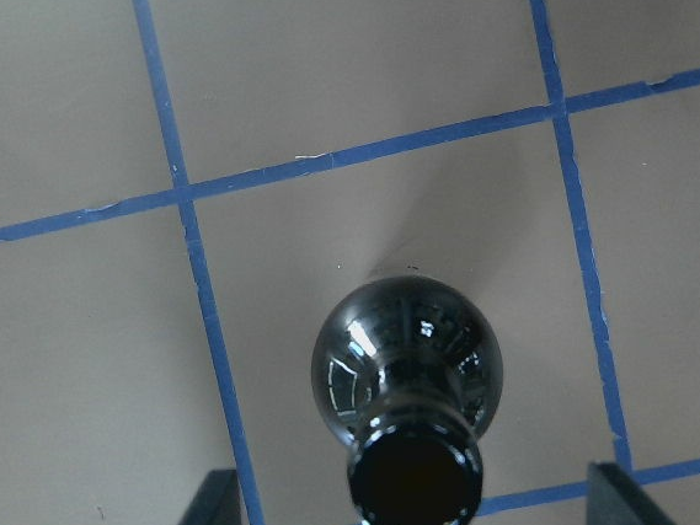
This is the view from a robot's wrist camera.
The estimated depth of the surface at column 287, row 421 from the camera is 37 centimetres.
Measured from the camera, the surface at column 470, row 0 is 35 centimetres away.
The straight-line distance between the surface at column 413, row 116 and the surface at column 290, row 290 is 14 centimetres.
